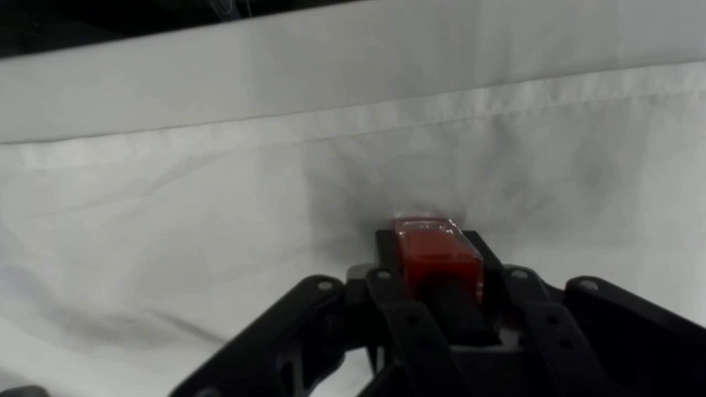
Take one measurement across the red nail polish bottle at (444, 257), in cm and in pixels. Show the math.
Real span ≈ 2.8 cm
Edges: (398, 253), (482, 261)
Span in pixels = √((482 - 398)² + (261 - 253)²) = 84 px
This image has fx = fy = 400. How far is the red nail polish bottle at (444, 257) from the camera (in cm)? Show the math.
Depth = focal length × real span / span in pixels = 400 × 2.8 / 84 = 13.3 cm
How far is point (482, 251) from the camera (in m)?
0.147
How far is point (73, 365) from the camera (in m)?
0.190
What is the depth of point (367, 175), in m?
0.171
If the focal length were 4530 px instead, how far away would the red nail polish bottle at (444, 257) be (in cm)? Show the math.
Depth = focal length × real span / span in pixels = 4530 × 2.8 / 84 = 151.0 cm
